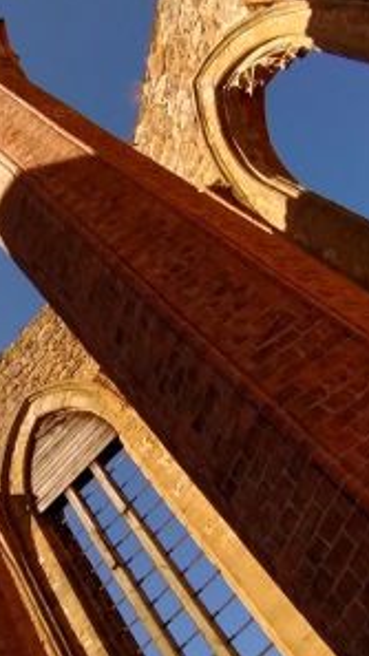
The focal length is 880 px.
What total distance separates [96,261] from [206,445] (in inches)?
46.6

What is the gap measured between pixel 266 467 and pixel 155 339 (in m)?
0.87

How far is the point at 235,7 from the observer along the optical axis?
28.3 ft

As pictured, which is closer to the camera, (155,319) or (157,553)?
(155,319)

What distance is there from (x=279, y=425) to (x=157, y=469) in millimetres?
5969

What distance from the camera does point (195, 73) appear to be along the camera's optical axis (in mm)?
9231

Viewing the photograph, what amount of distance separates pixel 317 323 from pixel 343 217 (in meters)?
4.49

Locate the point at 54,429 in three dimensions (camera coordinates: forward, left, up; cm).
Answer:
(1012, 152, -119)

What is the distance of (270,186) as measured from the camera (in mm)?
8369

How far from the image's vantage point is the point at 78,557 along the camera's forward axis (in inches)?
359

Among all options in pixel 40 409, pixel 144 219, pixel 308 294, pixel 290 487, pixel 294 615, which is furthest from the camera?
pixel 40 409

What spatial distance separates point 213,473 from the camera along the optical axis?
126 inches

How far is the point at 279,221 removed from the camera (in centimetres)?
814

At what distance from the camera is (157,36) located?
1017 cm

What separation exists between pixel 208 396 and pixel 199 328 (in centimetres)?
30

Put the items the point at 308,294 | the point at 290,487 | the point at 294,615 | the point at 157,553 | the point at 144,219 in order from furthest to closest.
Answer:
the point at 157,553
the point at 294,615
the point at 144,219
the point at 308,294
the point at 290,487

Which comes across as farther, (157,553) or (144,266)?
(157,553)

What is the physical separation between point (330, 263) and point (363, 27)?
181 centimetres

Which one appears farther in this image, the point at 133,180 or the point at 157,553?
the point at 157,553

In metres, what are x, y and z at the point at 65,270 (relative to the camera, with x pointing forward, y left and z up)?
(4.30, 0.59, 0.28)

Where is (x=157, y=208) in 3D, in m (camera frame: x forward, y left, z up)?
(4.16, 0.13, 0.56)

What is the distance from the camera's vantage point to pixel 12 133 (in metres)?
5.47

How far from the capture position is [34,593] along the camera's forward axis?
28.3ft
